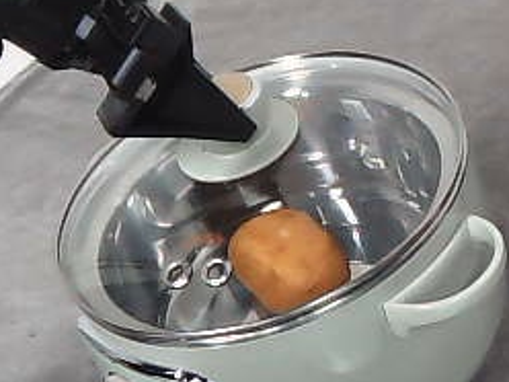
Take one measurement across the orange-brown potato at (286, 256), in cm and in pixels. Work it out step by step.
Physical span: about 6.2 cm
Edges: (240, 280), (332, 234)
Apparent span = sqrt((332 - 240)^2 + (280 - 234)^2) = 103 px
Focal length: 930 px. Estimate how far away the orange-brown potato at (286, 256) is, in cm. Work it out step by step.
Depth = focal length * physical span / apparent span = 930 * 6.2 / 103 = 56.0 cm
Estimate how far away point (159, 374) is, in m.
0.468
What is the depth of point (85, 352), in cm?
67.6
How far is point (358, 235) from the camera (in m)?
0.585
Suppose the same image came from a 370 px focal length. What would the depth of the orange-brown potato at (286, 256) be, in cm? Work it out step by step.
Depth = focal length * physical span / apparent span = 370 * 6.2 / 103 = 22.3 cm
